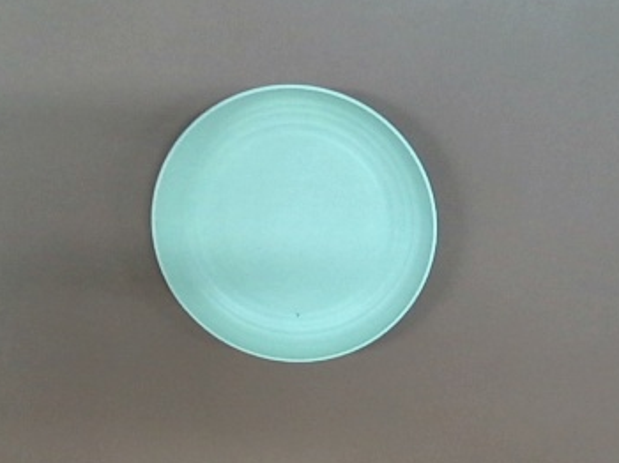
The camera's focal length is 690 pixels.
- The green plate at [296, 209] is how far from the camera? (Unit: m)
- 0.548 m.
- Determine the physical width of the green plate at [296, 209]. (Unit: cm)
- 22.2 cm.
